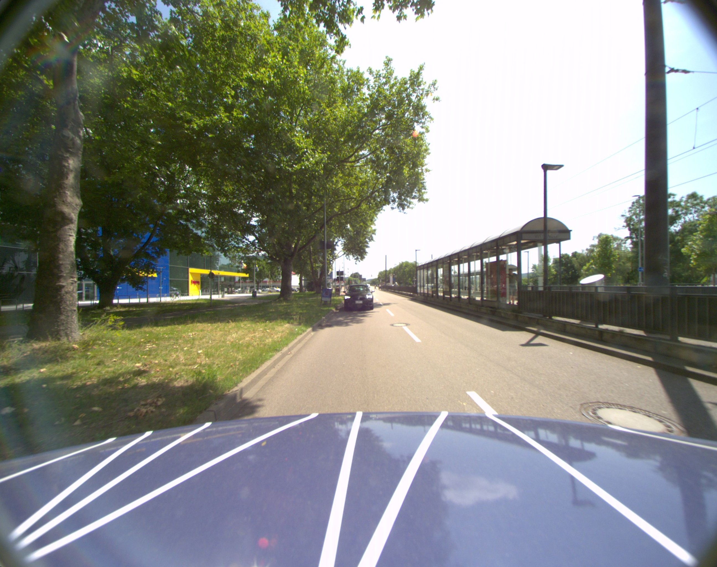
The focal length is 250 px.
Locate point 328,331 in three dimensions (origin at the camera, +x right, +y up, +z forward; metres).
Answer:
(-1.16, -1.65, 9.25)

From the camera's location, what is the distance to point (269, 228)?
19747 mm

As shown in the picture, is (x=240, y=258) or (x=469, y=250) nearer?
(x=469, y=250)

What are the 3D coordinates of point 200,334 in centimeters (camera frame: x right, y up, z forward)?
(-497, -150, 787)

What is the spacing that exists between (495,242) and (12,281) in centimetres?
3855

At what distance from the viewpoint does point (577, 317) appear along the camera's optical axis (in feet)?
20.7

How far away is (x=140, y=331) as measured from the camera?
9.11m

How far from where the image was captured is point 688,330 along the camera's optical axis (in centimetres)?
412

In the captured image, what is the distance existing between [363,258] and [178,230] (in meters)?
24.7

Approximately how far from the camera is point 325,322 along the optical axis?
38.0 ft

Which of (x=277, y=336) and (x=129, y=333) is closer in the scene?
(x=277, y=336)

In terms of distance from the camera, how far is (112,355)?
530cm

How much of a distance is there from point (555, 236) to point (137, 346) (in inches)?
501

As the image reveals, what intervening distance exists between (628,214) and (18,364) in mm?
67970

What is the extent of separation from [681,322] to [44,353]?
11504 millimetres

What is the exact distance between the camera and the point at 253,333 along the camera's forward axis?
7.68 meters

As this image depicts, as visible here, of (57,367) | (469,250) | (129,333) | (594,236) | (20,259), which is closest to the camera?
(57,367)

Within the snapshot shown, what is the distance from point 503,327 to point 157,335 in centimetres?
1089

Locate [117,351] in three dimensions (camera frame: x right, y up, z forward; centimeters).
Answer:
(-535, -144, 556)

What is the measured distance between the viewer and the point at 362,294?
16.4m

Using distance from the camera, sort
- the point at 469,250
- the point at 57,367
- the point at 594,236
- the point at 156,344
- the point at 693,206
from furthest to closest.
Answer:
the point at 594,236, the point at 693,206, the point at 469,250, the point at 156,344, the point at 57,367

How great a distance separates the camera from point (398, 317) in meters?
12.2

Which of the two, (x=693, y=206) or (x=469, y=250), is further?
(x=693, y=206)
